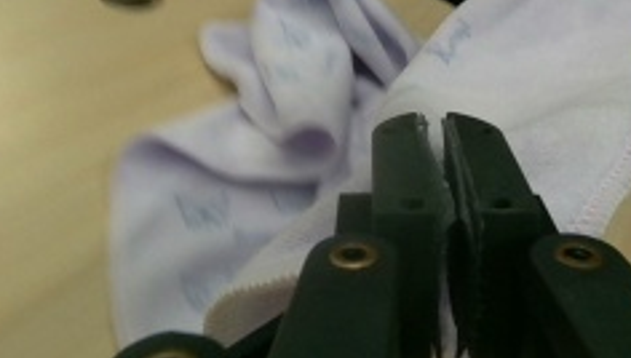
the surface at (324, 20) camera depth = 42.5 centimetres
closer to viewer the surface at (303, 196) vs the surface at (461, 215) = The surface at (461, 215)
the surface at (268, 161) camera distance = 36.9 centimetres
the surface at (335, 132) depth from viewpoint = 36.7 centimetres
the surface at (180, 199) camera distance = 33.7 centimetres
